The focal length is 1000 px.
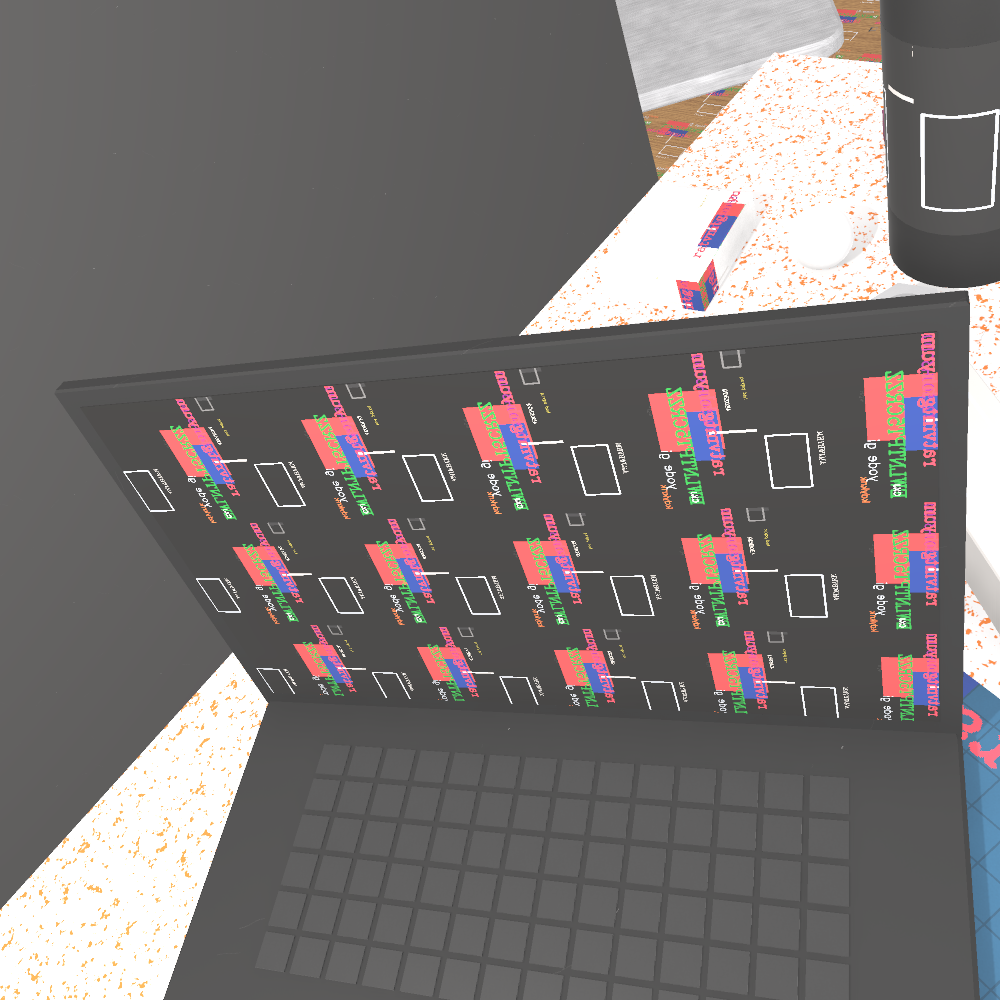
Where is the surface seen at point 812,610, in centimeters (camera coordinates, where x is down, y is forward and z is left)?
(4.4, 40.2, -12.5)

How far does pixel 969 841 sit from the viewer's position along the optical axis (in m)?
0.42

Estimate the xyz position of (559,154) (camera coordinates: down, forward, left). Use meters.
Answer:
(-0.312, 0.908, -0.054)

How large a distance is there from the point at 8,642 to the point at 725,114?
2.137 feet

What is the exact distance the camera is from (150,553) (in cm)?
73.7

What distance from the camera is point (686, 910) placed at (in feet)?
1.39

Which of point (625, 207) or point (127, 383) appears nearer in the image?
point (127, 383)

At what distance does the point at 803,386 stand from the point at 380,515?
185 mm

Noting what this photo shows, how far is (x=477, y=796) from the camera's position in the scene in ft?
1.60

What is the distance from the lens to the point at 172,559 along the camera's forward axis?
492 millimetres

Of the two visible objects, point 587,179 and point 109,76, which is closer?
point 109,76

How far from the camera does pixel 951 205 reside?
55.6 centimetres

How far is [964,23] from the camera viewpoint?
0.48 metres

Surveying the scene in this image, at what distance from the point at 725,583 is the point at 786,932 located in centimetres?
14.4

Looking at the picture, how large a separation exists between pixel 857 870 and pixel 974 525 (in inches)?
6.40

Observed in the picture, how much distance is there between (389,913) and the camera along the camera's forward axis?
1.525 ft

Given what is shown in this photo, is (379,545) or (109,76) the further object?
(109,76)

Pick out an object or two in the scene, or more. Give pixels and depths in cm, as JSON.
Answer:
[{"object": "laptop", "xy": [581, 657], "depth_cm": 46.2}]
